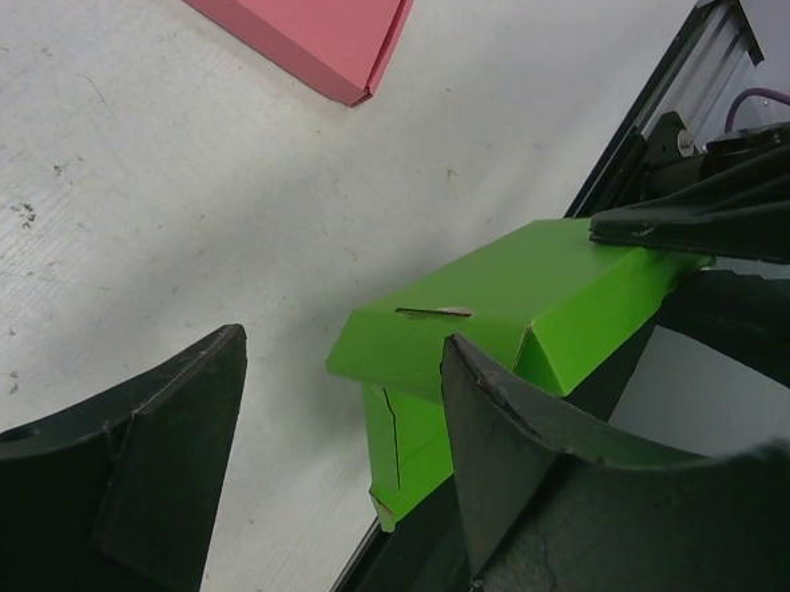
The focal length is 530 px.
Input: Is the arm lined up on the pink box at pixel (325, 15), give or take 4.8 centimeters? (yes/no)
Output: yes
Input: For alignment with the green box at pixel (544, 298), is a rightward move of the end effector required? (yes/no)
Output: yes
Input: Question for the scene: gripper goes 9.6 centimeters ahead in its facing direction — is the pink box at pixel (325, 15) still beyond it? (yes/no)
Output: yes
